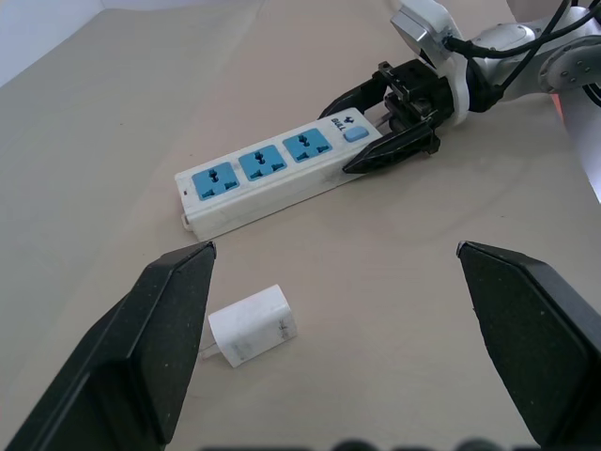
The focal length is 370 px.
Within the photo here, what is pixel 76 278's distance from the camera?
28.5 centimetres

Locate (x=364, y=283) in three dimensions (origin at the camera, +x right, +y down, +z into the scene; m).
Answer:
(0.043, 0.037, 0.250)

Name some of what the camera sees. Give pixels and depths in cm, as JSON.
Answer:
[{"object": "small white block", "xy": [253, 325], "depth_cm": 20.4}]

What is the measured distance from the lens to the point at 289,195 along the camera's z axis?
30.2 cm

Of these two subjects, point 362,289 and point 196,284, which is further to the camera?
point 362,289

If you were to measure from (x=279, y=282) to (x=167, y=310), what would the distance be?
7.51 inches

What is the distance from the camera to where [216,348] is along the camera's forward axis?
22.9 cm

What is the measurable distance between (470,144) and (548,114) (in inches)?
3.43

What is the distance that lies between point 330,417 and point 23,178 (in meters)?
0.390

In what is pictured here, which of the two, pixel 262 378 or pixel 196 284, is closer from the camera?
pixel 196 284

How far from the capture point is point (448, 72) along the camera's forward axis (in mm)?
287

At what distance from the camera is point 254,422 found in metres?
0.200

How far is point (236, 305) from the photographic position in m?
0.209

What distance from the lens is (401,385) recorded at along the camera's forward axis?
20.2cm

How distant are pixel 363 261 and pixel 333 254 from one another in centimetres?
2.3

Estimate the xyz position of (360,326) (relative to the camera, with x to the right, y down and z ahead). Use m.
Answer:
(0.036, 0.061, 0.229)

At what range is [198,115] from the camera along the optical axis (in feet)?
1.379

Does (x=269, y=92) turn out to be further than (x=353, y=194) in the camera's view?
Yes
